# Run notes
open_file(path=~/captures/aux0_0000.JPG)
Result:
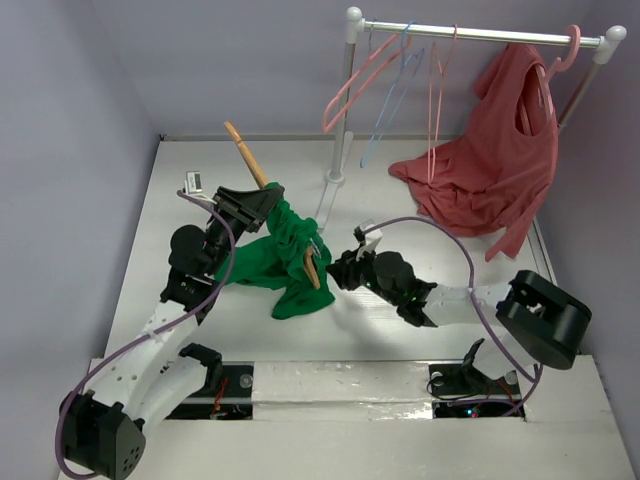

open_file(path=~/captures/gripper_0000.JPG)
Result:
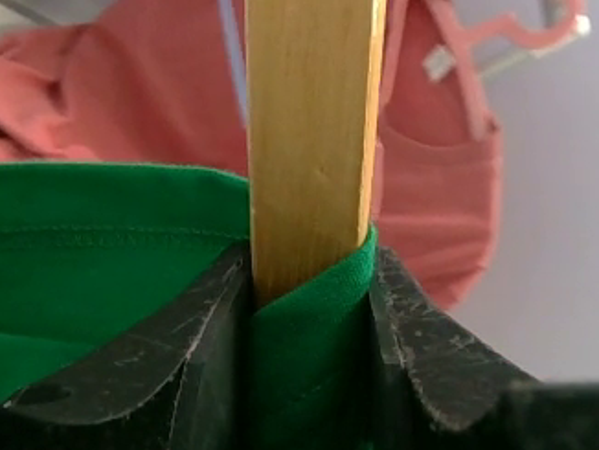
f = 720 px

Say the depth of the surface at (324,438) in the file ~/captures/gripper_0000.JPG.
The surface at (324,438) in the file ~/captures/gripper_0000.JPG appears at a camera distance of 0.122 meters.

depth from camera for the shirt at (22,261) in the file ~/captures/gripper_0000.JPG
In camera coordinates, the shirt at (22,261) in the file ~/captures/gripper_0000.JPG has a depth of 0.167 meters.

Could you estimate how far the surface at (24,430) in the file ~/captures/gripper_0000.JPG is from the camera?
The surface at (24,430) in the file ~/captures/gripper_0000.JPG lies at roughly 0.044 meters from the camera.

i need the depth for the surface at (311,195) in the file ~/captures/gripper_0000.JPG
Along the camera's viewing axis, the surface at (311,195) in the file ~/captures/gripper_0000.JPG is 0.124 meters out.

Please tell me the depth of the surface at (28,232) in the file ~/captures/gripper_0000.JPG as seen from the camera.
The surface at (28,232) in the file ~/captures/gripper_0000.JPG has a depth from the camera of 0.168 meters.

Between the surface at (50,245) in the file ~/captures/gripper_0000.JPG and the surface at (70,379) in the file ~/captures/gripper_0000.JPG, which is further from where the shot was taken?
Between the surface at (70,379) in the file ~/captures/gripper_0000.JPG and the surface at (50,245) in the file ~/captures/gripper_0000.JPG, the one lying at greater depth is the surface at (50,245) in the file ~/captures/gripper_0000.JPG.

